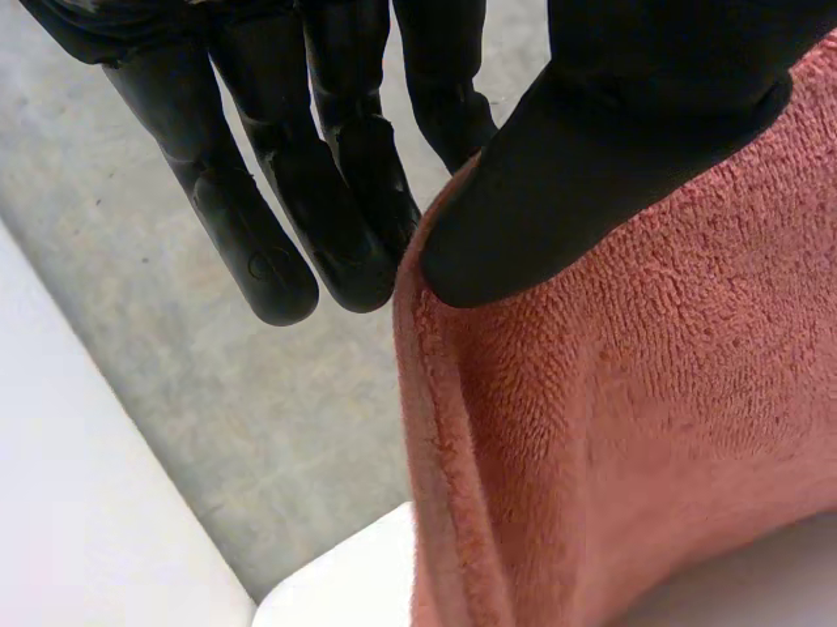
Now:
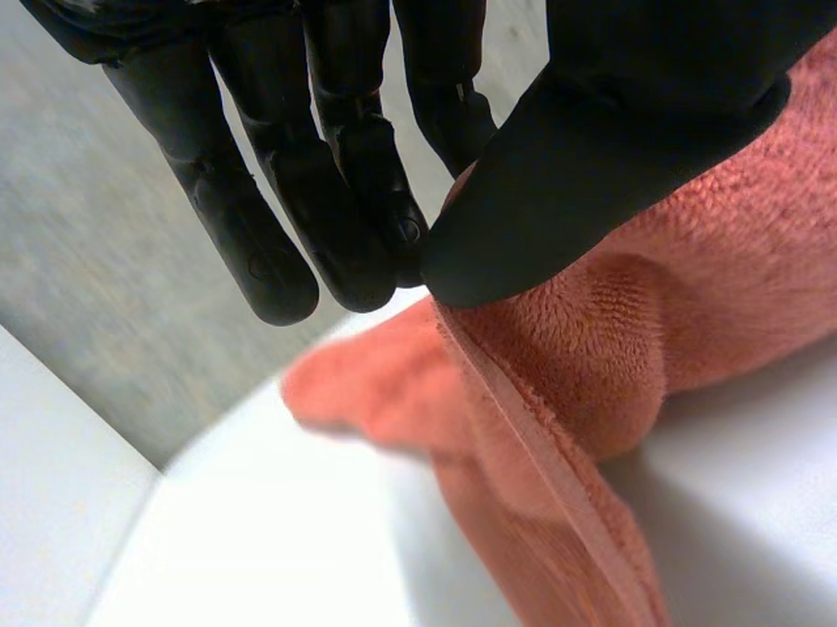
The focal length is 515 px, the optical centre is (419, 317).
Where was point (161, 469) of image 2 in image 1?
[257, 602]
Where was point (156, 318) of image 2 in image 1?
[275, 470]
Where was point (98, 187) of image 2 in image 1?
[252, 363]
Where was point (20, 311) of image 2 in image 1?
[174, 454]
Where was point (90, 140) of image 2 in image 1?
[254, 328]
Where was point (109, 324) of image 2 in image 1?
[238, 471]
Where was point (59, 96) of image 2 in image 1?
[238, 294]
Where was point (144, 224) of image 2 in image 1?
[280, 394]
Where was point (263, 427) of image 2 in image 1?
[358, 595]
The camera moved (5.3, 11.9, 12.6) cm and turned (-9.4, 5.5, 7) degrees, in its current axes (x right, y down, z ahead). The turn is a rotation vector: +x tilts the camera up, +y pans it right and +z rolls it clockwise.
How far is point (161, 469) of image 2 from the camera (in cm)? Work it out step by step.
Match in image 1: (257, 602)
Lens distortion: small
With the camera's turn undone = (257, 602) rotated by (9.4, -5.5, -7) degrees = (245, 526)
Disparity in x = 245 - 161 = 84 px
Pixels from centre = 245 - 419 = -174 px
Depth = (focal length * move right - pixels from centre * move ahead) / disparity = (515 * 5.3 - (-174) * 12.6) / 84 = (2729.5 - (-2192.4)) / 84 = 4921.9 / 84 = 58.6 cm
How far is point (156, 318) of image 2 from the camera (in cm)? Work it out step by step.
Match in image 1: (275, 470)
Lens distortion: small
With the camera's turn undone = (275, 470) rotated by (9.4, -5.5, -7) degrees = (241, 404)
Disparity in y = 404 - 318 = 86 px
Pixels from centre = 404 - 317 = 87 px
Depth = (focal length * move down - pixels from centre * move ahead) / disparity = (515 * 11.9 - 87 * 12.6) / 86 = (6128.5 - 1096.2) / 86 = 5032.3 / 86 = 58.5 cm
